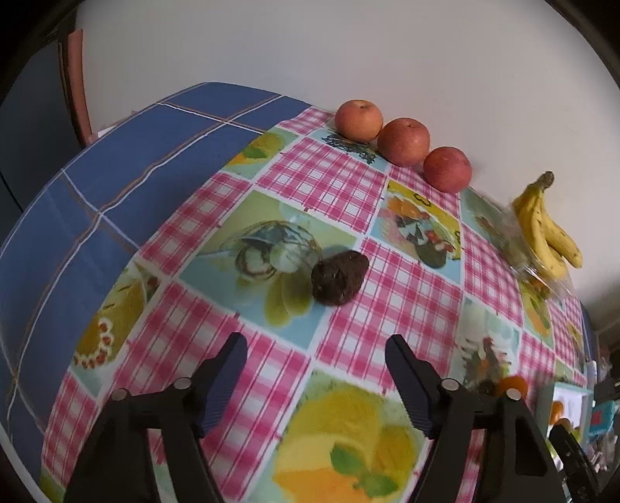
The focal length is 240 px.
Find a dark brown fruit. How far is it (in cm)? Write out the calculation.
Location: (338, 277)
Edges: (314, 267), (361, 286)
Size in pixels = √((361 - 314)² + (286 - 267)²) = 51 px
Real size ≈ 3.8 cm
Depth = focal length · real size / size in pixels = 240 · 3.8 / 51 = 17.9 cm
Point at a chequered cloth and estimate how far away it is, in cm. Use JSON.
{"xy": [349, 182], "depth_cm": 25.8}
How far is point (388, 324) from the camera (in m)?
0.190
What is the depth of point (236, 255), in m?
0.190
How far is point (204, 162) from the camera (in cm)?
23.6
